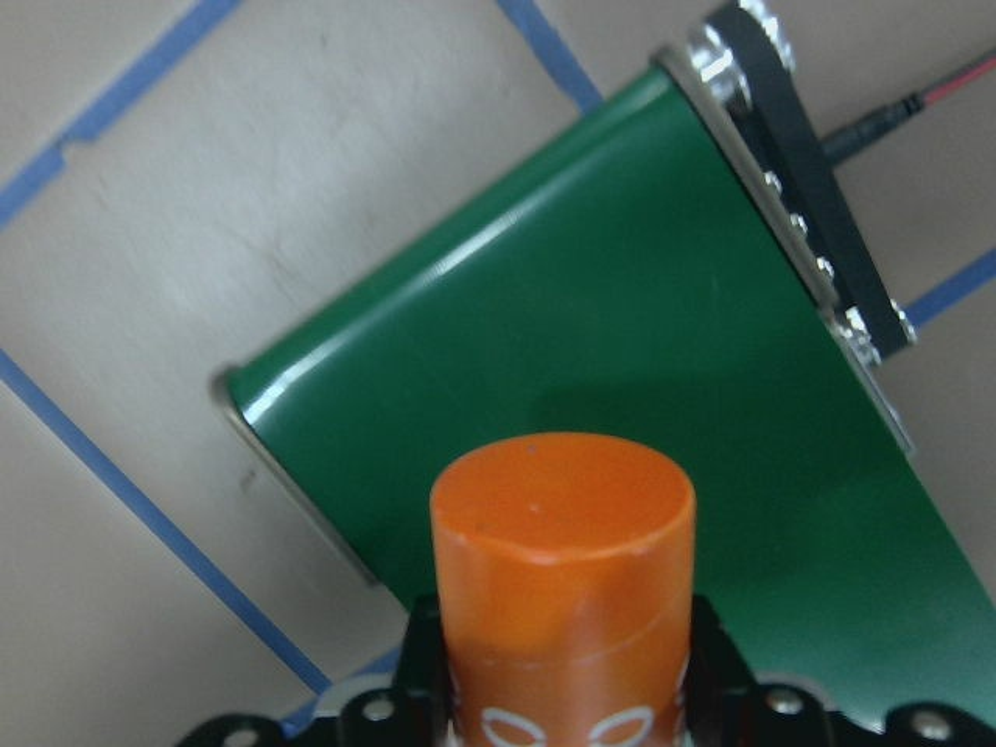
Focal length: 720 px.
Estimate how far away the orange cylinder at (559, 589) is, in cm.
12.9
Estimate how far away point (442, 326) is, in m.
0.199
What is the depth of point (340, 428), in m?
0.208
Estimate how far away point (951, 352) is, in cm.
26.8
